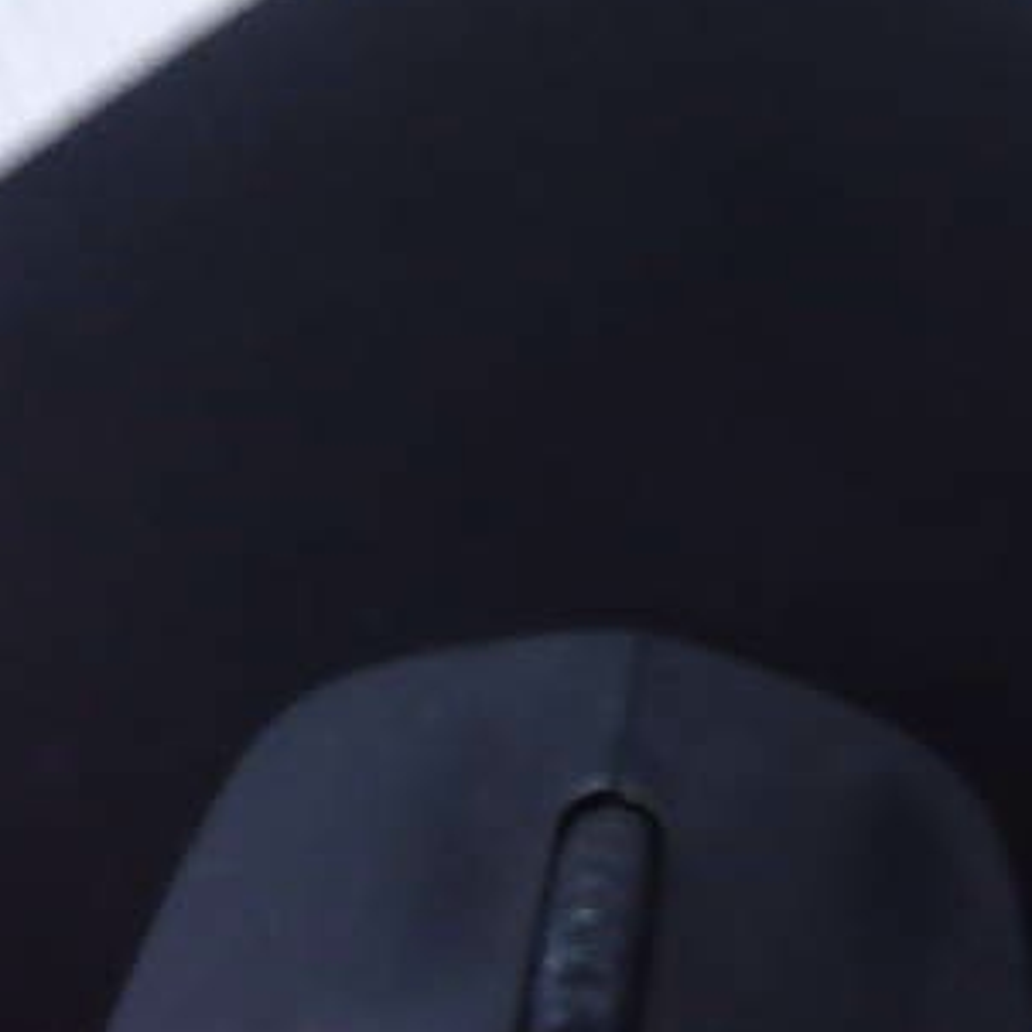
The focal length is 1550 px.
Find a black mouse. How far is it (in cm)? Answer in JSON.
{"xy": [582, 996], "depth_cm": 8.7}
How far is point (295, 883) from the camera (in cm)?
9.5
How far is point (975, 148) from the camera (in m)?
0.16
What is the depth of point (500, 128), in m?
0.17
